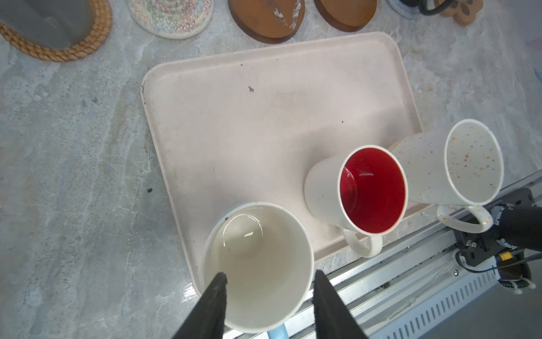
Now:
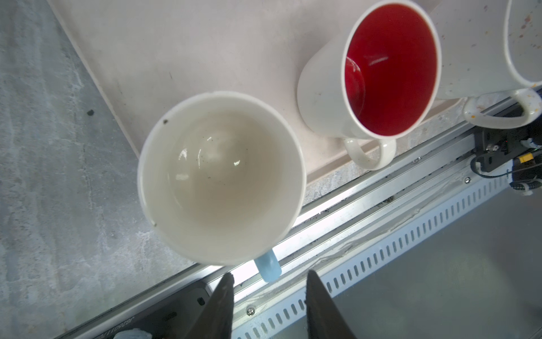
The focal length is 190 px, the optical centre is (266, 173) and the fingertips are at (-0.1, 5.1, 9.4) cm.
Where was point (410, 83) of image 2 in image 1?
[389, 194]
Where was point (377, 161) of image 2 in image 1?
[369, 250]
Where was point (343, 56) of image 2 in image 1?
[339, 173]
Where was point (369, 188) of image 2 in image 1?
[366, 272]
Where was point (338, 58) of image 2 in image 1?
[335, 174]
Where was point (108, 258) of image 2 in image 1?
[125, 320]
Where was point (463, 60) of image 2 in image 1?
[425, 181]
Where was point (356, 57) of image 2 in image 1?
[349, 168]
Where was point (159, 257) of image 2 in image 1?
[169, 324]
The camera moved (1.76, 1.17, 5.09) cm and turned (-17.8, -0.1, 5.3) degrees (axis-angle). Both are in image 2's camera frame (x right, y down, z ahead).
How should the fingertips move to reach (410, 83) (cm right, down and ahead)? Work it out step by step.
Same point in image 1: (389, 194)
Lens distortion: small, but non-square pixels can throw off triangulation
Depth ≈ 15.8 cm
Right of the camera ≈ 12.0 cm
Down from the camera ≈ -7.0 cm
Offset = (right, down, depth) - fingertips = (12.0, -7.0, 15.8) - (-0.1, 5.1, 9.4) = (12.1, -12.1, 6.4) cm
Between the fingers? no
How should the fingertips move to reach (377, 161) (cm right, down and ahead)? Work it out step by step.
Same point in image 1: (369, 250)
Lens distortion: small, but non-square pixels can throw off triangulation
Depth ≈ 17.0 cm
Right of the camera = (x - centre x) · depth / focal length = (377 - 266) · 17.0 / 190 = 9.9 cm
Down from the camera = (y - centre y) · depth / focal length = (161 - 173) · 17.0 / 190 = -1.1 cm
Offset = (right, down, depth) - fingertips = (9.9, -1.1, 17.0) - (-0.1, 5.1, 9.4) = (10.0, -6.2, 7.6) cm
Between the fingers? no
